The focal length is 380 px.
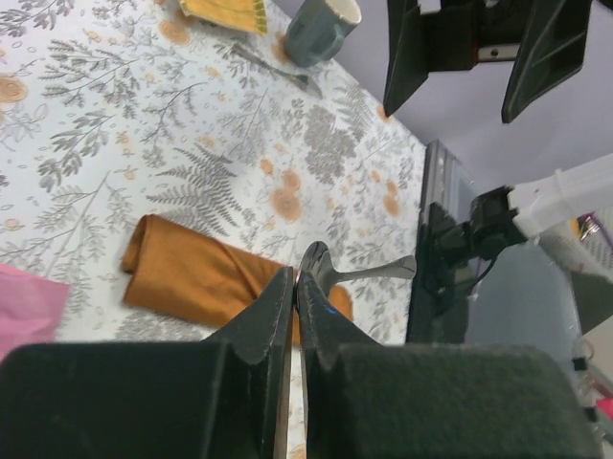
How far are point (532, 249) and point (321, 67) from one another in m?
0.685

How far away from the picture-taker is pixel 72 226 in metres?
0.318

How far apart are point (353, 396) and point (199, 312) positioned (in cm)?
32.6

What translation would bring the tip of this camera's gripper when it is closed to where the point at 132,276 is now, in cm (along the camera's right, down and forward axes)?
(-14.1, 2.0, 17.1)

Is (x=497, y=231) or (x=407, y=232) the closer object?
(x=497, y=231)

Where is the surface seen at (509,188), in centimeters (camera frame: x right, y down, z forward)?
(31.3, -6.6, 55.5)

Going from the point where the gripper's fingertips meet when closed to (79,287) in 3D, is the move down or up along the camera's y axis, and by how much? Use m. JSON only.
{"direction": "down", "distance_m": 0.026}

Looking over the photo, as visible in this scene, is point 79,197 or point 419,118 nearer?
point 79,197

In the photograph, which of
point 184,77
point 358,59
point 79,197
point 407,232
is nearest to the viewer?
point 79,197

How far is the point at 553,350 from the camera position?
77.6cm

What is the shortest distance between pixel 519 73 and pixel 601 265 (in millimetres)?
1058

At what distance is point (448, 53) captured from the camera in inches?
12.17

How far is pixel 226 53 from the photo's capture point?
52.3 cm

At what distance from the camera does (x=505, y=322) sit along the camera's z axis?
70.0 cm

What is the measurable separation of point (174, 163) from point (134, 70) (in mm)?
121

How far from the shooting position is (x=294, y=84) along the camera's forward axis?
592mm

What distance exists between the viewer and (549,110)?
70.7cm

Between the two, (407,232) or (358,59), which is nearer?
(407,232)

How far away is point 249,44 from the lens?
0.563 m

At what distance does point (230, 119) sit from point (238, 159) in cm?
5.9

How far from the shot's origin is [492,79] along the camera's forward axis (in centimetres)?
69.5

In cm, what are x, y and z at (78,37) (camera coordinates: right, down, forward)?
(-23.3, -20.7, 39.2)

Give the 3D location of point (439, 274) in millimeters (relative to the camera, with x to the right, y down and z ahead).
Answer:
(227, 68, 608)

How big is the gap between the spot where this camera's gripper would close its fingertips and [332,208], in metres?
0.386

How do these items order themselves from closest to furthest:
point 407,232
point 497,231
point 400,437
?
point 400,437 → point 497,231 → point 407,232

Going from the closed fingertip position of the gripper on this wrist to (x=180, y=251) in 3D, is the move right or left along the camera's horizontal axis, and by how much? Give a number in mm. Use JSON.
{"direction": "left", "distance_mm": 105}

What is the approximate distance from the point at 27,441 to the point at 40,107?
402mm
